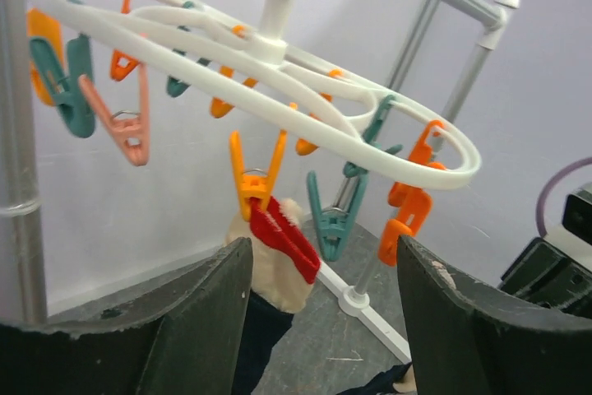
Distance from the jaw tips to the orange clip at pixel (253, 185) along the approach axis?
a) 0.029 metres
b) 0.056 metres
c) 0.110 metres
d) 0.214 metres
b
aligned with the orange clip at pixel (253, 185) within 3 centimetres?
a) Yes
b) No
b
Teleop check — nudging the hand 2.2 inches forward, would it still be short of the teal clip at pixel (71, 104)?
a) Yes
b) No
a
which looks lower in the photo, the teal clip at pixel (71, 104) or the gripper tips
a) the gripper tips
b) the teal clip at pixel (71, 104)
a
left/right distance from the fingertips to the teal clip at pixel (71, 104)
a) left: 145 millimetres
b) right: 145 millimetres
a
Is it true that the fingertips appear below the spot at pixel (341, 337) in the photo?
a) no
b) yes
a
